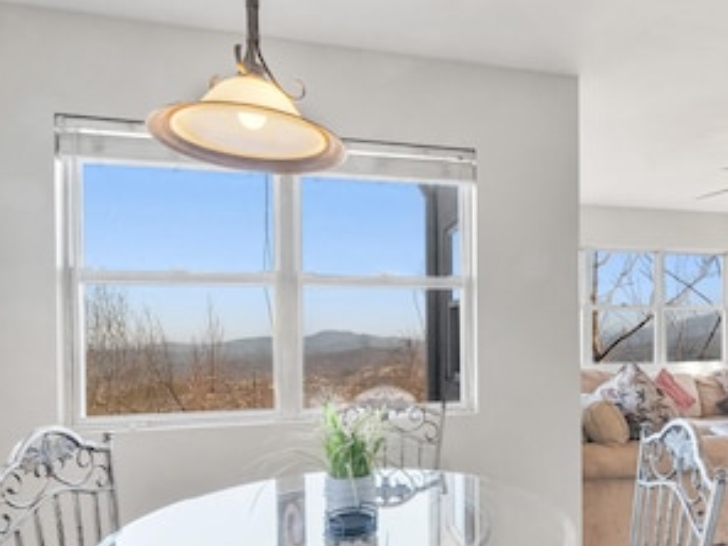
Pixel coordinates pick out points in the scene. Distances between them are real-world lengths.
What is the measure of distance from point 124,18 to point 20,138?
642 mm

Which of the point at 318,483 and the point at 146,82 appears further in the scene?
the point at 146,82

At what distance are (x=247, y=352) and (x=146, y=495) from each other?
73 centimetres

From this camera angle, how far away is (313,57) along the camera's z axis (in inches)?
123

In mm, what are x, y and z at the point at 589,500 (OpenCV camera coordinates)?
(1224, 1234, 3208)

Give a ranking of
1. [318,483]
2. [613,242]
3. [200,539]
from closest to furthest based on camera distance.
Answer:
1. [200,539]
2. [318,483]
3. [613,242]

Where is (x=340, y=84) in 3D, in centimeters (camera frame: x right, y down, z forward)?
(-7, -82, 312)

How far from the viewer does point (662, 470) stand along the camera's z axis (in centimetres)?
166

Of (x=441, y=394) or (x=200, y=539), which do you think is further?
(x=441, y=394)

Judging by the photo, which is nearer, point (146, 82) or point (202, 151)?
point (202, 151)

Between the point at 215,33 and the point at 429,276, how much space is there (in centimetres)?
139

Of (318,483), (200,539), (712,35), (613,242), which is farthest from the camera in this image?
(613,242)

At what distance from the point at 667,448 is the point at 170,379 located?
7.12 ft

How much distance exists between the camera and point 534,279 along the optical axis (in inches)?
123

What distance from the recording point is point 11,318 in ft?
9.28

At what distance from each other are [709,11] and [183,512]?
2.73m

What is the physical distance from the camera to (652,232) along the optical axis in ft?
21.2

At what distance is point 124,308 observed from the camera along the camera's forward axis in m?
3.03

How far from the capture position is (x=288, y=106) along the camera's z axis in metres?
1.58

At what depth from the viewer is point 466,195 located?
3.22 meters

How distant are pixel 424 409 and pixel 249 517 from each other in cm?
117

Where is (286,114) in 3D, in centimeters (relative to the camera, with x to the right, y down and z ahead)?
(-15, -34, 154)

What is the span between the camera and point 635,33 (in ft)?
9.23
